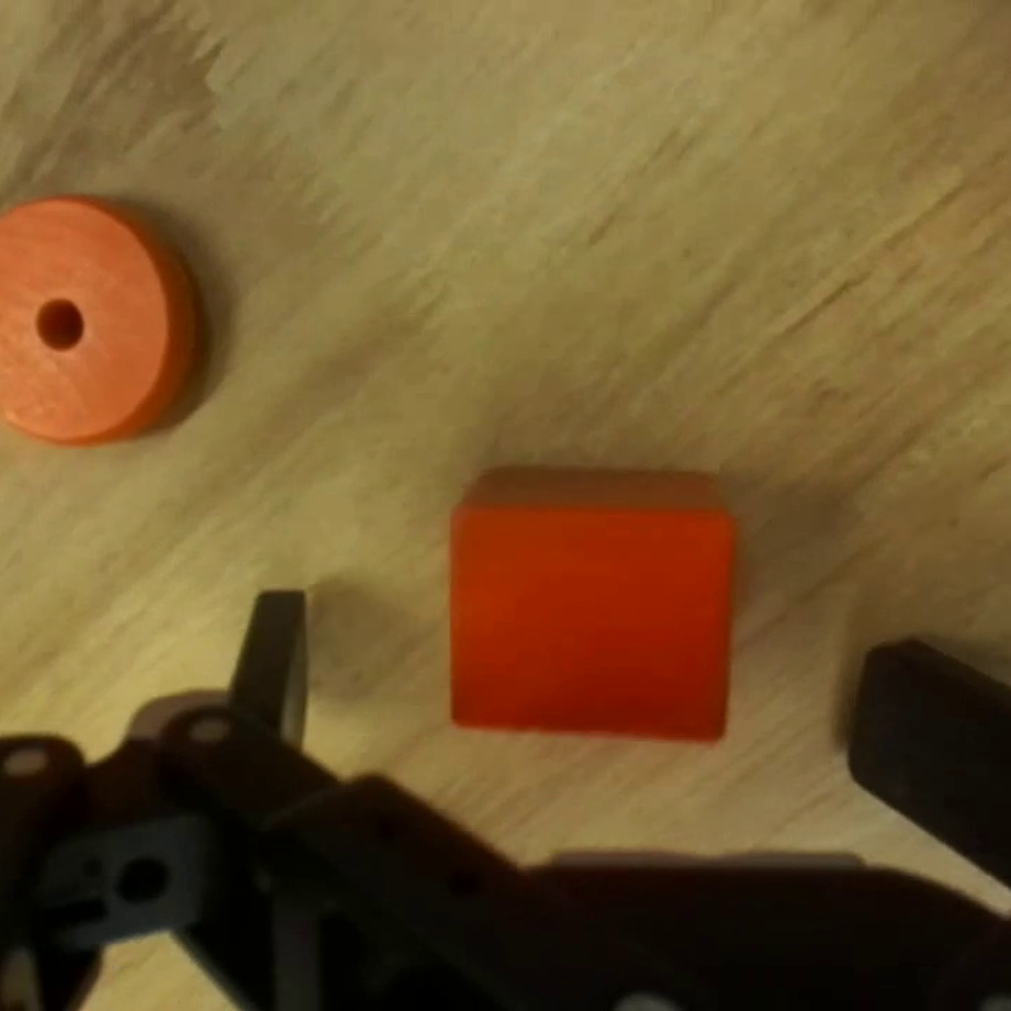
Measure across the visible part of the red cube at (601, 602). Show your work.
True size ≈ 3.3 cm
Edges: (450, 597), (732, 608)
Size in pixels = √((732 − 450)² + (608 − 597)²) = 282 px
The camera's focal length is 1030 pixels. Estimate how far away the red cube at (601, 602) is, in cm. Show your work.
Distance = focal length × true size / size in pixels = 1030 × 3.3 / 282 = 12.1 cm
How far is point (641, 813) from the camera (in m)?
0.159
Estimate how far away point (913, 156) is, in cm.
13.5
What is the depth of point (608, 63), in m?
0.141
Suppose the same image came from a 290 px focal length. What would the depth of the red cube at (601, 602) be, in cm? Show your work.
Distance = focal length × true size / size in pixels = 290 × 3.3 / 282 = 3.4 cm
